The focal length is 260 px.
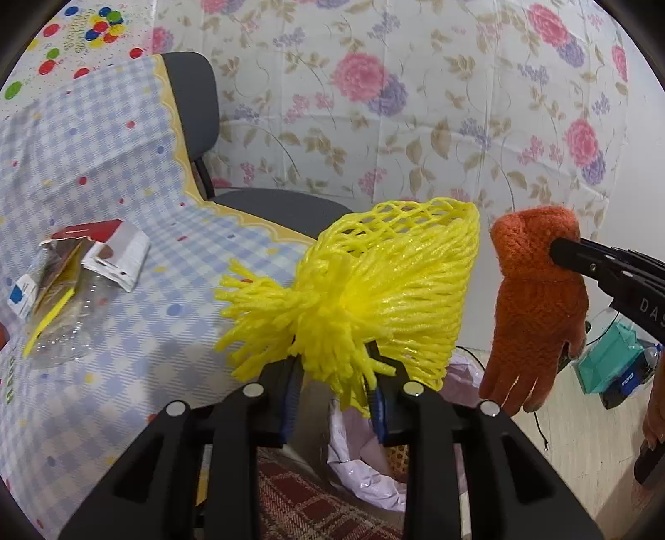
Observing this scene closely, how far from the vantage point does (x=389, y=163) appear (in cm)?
47.9

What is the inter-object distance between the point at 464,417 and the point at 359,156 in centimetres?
52.0

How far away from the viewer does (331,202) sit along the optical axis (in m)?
0.373

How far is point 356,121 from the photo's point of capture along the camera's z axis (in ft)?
1.450

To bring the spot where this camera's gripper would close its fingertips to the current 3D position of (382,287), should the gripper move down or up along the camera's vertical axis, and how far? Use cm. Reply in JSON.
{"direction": "up", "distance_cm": 3.2}

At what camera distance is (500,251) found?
6.26 inches

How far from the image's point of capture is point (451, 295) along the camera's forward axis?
126 millimetres

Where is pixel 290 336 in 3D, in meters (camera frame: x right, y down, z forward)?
(-0.018, 0.024, 0.109)

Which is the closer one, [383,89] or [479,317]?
[383,89]

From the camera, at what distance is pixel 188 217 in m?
0.378

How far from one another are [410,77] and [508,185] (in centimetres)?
29.4

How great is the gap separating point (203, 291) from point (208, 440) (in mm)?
183

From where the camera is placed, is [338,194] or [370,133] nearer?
[370,133]

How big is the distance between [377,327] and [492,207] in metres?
0.512

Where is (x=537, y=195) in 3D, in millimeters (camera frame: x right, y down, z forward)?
(445, -184, 397)

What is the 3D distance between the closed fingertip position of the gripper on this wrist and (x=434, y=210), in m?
0.111

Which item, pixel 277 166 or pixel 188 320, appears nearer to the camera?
pixel 188 320

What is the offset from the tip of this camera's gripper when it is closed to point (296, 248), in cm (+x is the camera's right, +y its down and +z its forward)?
(-3.9, -7.0, 14.6)

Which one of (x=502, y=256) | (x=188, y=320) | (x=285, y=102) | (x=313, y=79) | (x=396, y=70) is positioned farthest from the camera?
(x=285, y=102)

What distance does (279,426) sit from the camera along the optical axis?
65 millimetres

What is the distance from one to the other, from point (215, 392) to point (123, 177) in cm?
40.8

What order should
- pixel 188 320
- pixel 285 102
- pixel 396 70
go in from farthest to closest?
1. pixel 285 102
2. pixel 396 70
3. pixel 188 320

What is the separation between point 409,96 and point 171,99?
0.454 m

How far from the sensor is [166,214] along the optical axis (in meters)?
0.391

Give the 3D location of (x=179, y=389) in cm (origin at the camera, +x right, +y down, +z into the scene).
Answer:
(-11.1, 8.0, 15.1)

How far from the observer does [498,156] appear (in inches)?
15.29

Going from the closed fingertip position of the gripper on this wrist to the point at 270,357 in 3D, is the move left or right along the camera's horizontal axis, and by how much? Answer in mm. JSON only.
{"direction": "left", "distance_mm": 28}
